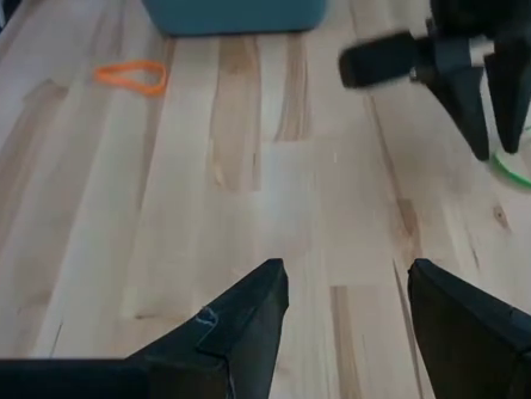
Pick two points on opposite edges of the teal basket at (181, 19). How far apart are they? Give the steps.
Physical size ≈ 17.0 cm
Opposite edges: (150, 17), (322, 17)
Apparent size = 322 - 150 = 172 px
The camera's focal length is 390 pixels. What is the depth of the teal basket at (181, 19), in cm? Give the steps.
Depth = focal length · physical size / apparent size = 390 · 17.0 / 172 = 38.5 cm
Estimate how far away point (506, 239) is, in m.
0.267
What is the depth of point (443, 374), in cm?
8.5
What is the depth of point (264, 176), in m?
0.298
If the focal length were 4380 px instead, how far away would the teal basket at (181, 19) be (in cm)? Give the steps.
Depth = focal length · physical size / apparent size = 4380 · 17.0 / 172 = 432.9 cm
